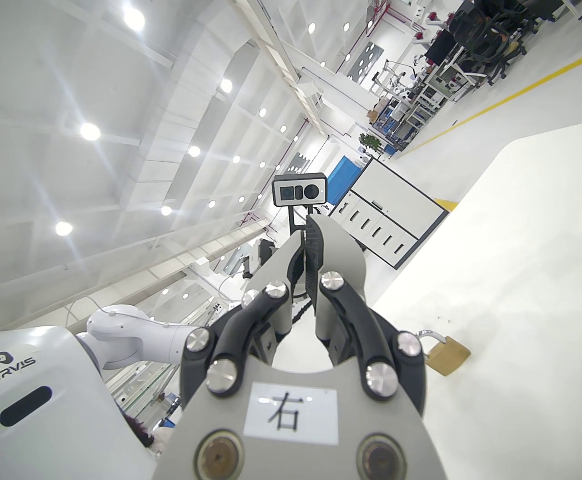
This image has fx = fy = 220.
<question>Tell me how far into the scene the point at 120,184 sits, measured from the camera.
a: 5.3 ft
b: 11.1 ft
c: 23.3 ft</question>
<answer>b</answer>
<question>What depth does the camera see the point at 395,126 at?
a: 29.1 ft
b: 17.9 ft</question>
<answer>b</answer>
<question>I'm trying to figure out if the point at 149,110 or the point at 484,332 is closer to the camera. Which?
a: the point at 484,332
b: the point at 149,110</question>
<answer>a</answer>
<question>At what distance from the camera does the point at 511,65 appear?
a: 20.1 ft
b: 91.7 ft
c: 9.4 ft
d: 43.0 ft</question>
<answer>c</answer>
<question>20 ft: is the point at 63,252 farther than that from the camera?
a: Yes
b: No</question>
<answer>b</answer>
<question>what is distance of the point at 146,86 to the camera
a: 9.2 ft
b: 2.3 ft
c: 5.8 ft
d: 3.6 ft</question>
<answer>a</answer>
